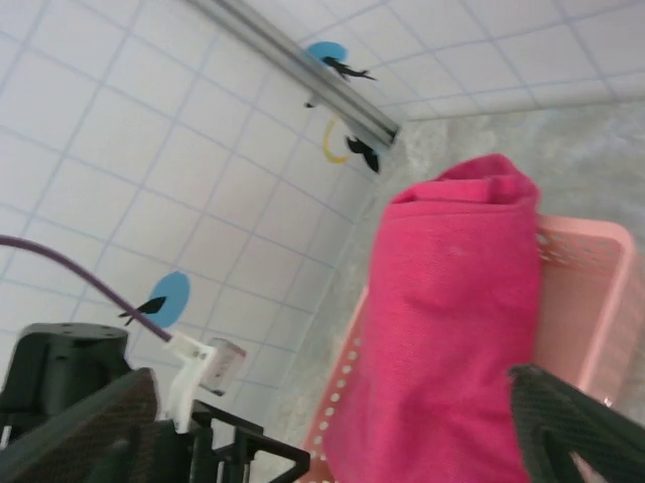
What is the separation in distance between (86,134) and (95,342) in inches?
11.59

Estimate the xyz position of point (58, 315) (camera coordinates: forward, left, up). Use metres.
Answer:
(0.482, 0.330, -0.090)

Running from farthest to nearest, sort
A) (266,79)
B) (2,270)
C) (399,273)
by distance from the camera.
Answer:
(266,79) > (2,270) > (399,273)

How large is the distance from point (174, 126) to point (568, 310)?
0.480 m

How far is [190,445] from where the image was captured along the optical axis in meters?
0.295

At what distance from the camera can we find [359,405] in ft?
1.036

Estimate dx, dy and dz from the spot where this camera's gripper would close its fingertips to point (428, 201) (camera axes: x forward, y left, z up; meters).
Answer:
(0.177, -0.068, 0.063)

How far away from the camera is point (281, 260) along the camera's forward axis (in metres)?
0.617

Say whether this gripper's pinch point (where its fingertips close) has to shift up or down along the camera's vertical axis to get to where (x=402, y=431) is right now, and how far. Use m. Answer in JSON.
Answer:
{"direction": "down", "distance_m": 0.094}

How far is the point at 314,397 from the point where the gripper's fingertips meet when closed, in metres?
0.460

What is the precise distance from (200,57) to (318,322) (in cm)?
39.1

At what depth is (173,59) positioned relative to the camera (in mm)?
489

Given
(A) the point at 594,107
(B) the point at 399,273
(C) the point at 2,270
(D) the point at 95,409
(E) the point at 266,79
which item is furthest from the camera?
(E) the point at 266,79

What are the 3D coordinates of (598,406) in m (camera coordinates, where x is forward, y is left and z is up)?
(0.070, -0.048, -0.029)

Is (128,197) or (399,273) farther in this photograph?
(128,197)

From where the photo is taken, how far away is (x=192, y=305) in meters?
0.563

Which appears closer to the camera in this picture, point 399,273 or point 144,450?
point 144,450

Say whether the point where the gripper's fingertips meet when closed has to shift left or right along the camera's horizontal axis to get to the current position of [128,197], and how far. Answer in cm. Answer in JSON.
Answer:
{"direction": "left", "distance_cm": 25.1}

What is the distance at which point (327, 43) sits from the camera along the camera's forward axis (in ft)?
1.630

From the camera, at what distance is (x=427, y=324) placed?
264 mm

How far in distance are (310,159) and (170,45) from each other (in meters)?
0.240

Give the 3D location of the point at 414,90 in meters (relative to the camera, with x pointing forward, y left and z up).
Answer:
(0.509, -0.113, 0.197)

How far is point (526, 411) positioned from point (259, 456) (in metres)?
0.559

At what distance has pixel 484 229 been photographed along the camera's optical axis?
25.4 cm

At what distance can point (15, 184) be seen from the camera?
17.17 inches

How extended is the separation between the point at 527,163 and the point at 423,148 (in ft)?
0.539
